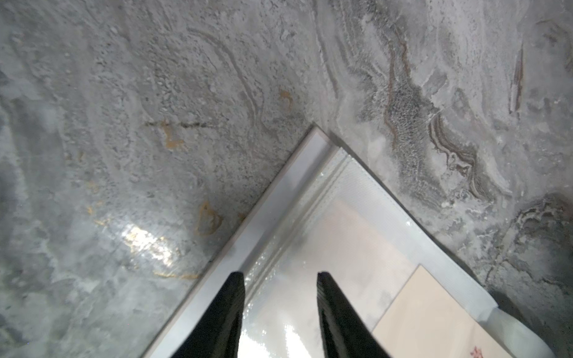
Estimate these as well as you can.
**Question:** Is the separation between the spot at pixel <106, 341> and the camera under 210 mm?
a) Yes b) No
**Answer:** a

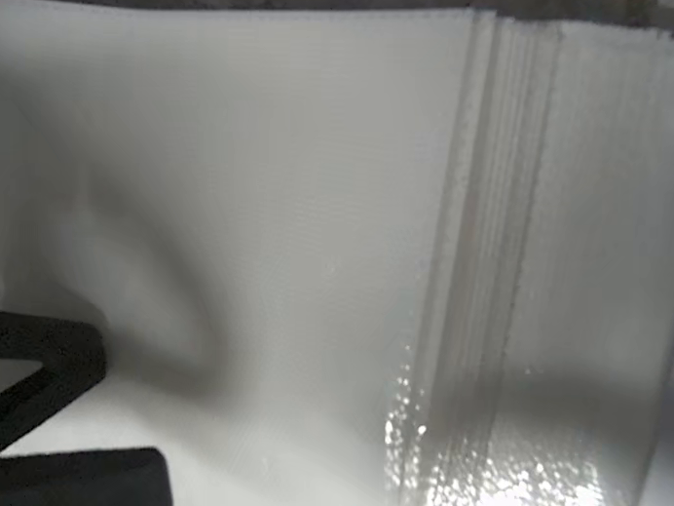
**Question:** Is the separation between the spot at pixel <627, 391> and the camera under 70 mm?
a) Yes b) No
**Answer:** b

